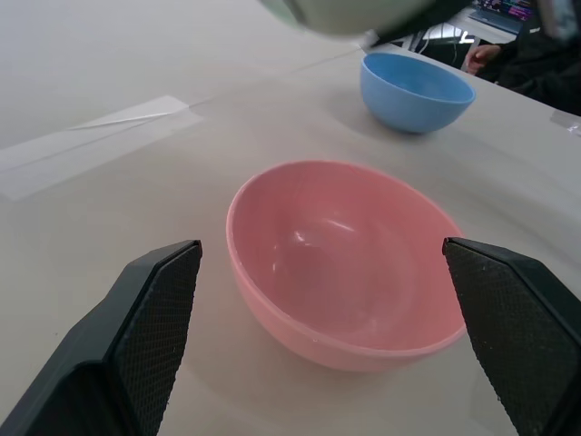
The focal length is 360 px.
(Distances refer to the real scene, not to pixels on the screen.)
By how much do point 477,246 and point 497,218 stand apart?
0.924ft

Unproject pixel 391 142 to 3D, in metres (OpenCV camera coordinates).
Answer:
(0.111, -0.085, 0.393)

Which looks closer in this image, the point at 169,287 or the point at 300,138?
the point at 169,287

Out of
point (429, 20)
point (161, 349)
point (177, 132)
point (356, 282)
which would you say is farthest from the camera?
point (177, 132)

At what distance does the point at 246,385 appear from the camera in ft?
0.569

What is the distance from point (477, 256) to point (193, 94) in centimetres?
36.7

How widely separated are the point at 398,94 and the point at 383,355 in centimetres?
29.4

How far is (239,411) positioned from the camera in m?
0.164

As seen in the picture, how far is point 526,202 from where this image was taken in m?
0.364

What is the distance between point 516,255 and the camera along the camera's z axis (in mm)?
78

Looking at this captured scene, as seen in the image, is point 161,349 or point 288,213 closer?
point 161,349

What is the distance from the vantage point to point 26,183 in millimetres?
246

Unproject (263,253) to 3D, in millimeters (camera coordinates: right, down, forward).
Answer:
(-16, 22, 223)

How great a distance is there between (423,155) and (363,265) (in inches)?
8.02

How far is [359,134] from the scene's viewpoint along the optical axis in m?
0.392

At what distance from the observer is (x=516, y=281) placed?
70mm

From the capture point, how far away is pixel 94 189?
10.05 inches

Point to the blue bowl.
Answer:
(416, 89)
